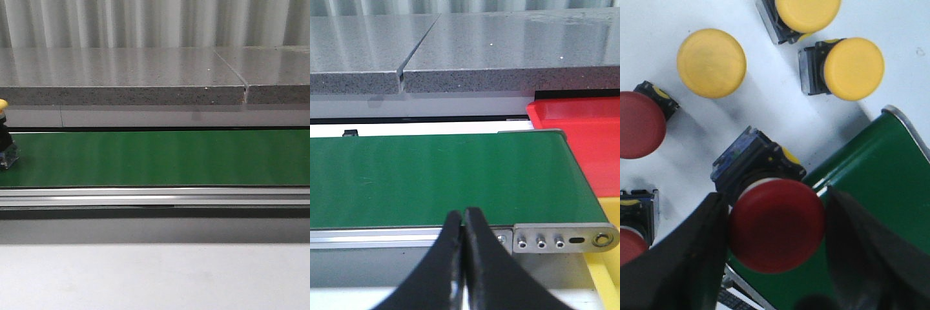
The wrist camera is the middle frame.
Input: if the hand moves 20 in straight ahead, does it still fall short of the red tray located at column 618, row 152
Output: No
Input: gripper has to go right for the red tray located at column 618, row 152?
Output: Yes
